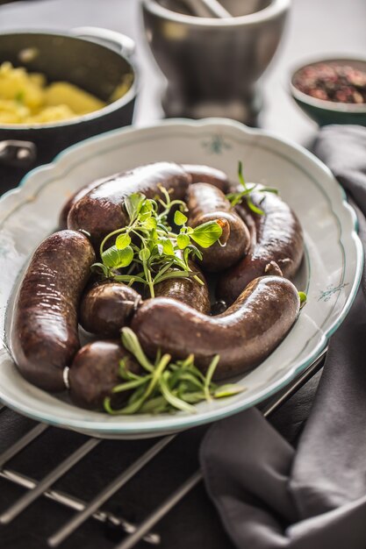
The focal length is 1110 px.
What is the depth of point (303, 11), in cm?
161.9
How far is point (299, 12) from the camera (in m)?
1.618
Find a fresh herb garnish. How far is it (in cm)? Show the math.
Pixel: (165, 382)
Opposite edges: (121, 379), (244, 389)
Apparent size = sqrt((244 - 121)**2 + (389 - 379)**2) = 123 px
Physical size ~ 8.6 cm
Distance = focal length * physical size / apparent size = 1110 * 8.6 / 123 = 77.6 cm
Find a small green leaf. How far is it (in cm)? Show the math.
Pixel: (118, 257)
Opposite edges: (102, 259), (132, 255)
Apparent size = sqrt((132 - 102)**2 + (259 - 255)**2) = 30 px
Physical size ~ 2.3 cm
Distance = focal length * physical size / apparent size = 1110 * 2.3 / 30 = 85.1 cm
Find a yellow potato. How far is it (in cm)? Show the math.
Pixel: (72, 97)
Opposite edges: (46, 90), (104, 106)
Apparent size = sqrt((104 - 46)**2 + (106 - 90)**2) = 60 px
Physical size ~ 6.6 cm
Distance = focal length * physical size / apparent size = 1110 * 6.6 / 60 = 122.1 cm
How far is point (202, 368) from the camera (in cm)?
79.1
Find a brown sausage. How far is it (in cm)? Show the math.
Pixel: (223, 329)
Opposite edges: (139, 339), (297, 315)
Apparent size = sqrt((297 - 139)**2 + (339 - 315)**2) = 160 px
Physical size ~ 11.4 cm
Distance = focal length * physical size / apparent size = 1110 * 11.4 / 160 = 79.1 cm
